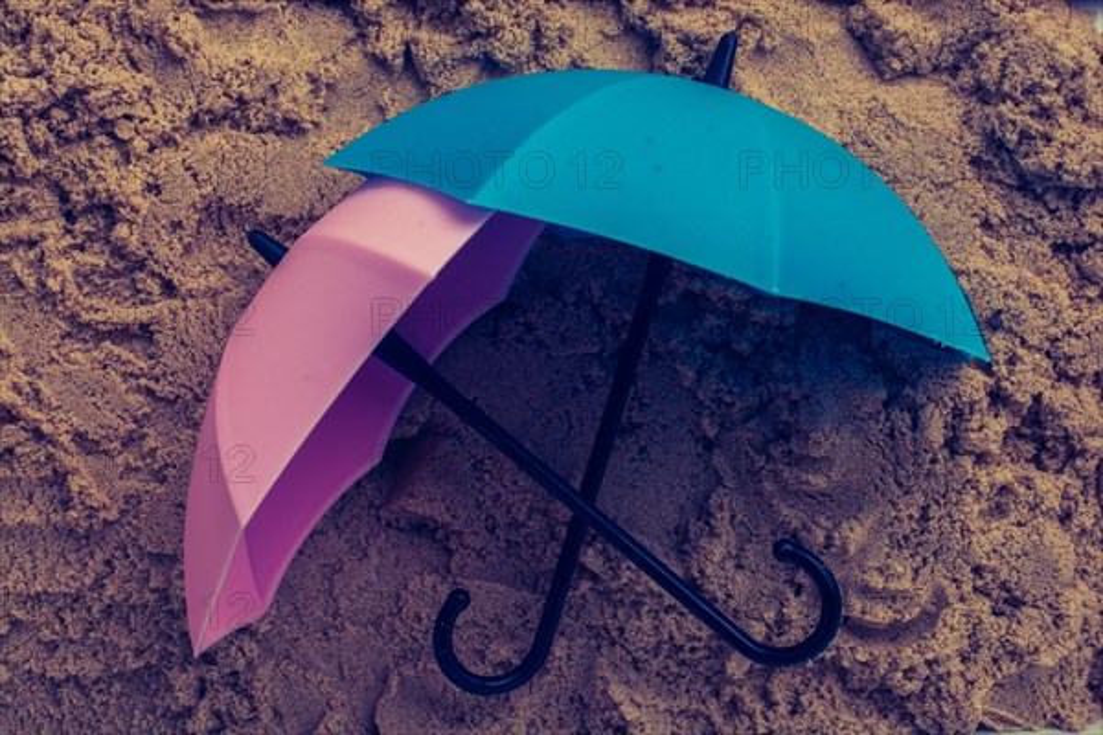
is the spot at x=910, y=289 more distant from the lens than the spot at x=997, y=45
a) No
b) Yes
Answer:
a)
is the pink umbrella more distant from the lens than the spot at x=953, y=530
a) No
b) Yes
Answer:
a)
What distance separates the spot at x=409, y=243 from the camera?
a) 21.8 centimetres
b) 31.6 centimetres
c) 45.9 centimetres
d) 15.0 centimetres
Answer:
a)
